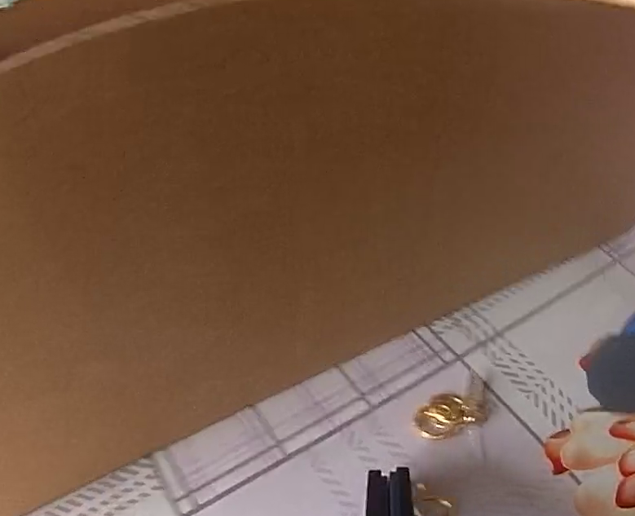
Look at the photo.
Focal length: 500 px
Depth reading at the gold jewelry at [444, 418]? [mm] 144 mm
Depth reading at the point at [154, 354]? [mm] 115 mm
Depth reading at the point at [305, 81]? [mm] 90 mm
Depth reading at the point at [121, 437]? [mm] 127 mm
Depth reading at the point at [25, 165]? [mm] 73 mm
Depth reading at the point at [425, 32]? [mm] 93 mm
